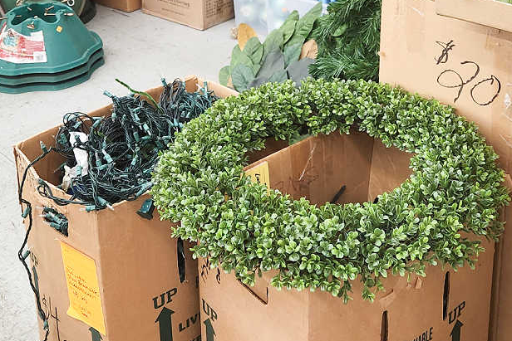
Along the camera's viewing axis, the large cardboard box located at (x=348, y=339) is 2.14 m out.
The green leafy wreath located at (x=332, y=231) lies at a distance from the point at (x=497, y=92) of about 0.46 m.
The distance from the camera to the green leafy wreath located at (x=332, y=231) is 2.08 m.
